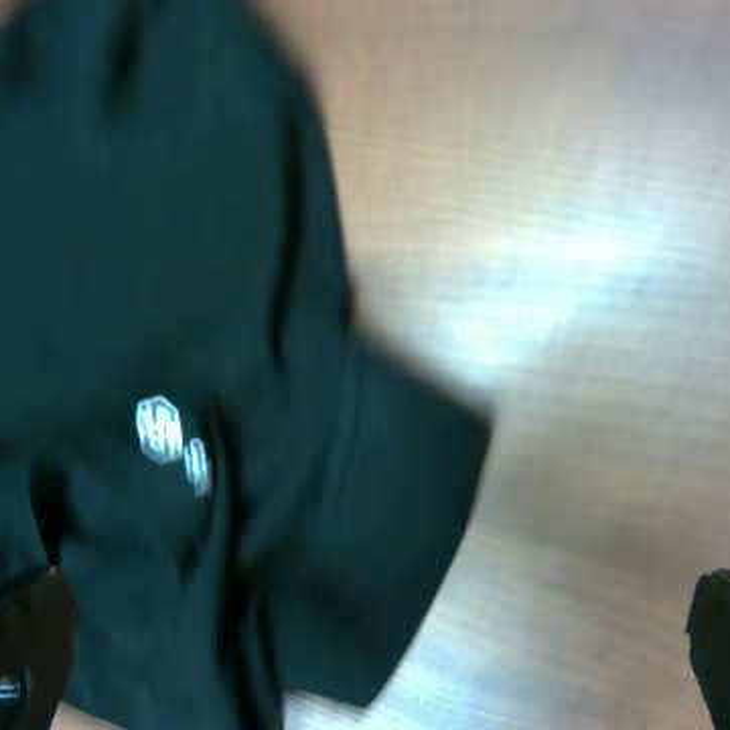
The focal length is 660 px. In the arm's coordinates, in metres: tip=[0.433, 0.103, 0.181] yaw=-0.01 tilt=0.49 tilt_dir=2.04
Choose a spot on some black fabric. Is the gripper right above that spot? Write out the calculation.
Black fabric: at (43, 246)
Going straight down, the gripper lands at: (490, 446)
Offset right in the image ≈ -0.222 m
Offset up in the image ≈ 0.092 m
Image right, in the arm's axes = (cos(yaw), sin(yaw)) = (cos(-0.01), sin(-0.01)) = (1.000, -0.010)
Image up, in the arm's axes = (-sin(yaw), cos(yaw)) = (0.010, 1.000)
Move = offset right × image right + offset up × image up = -0.222 × (1.000, -0.010) + 0.092 × (0.010, 1.000) = (-0.221, 0.094) m
New position = tip + move = (0.433, 0.103) + (-0.221, 0.094) = (0.212, 0.197) m
Length of the move = √((-0.221)² + 0.094²) = 0.240 m
Lined up (within 0.02 m)? 0.240 ≥ 0.02, so no
